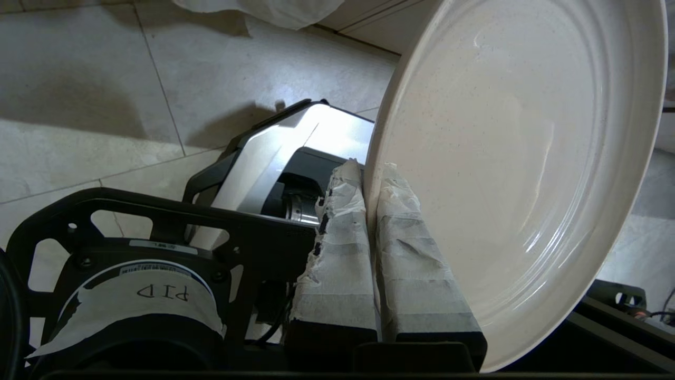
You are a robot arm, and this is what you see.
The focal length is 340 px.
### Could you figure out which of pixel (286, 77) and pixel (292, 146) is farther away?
Pixel (286, 77).

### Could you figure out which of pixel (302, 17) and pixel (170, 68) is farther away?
Pixel (170, 68).

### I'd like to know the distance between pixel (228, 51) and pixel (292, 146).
31.8 centimeters.

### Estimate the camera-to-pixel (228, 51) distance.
77.9 centimeters.

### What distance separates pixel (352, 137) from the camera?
69.8 centimeters.

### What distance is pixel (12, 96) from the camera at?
64.4 centimeters.

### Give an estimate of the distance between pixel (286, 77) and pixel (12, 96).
53.7 centimeters.

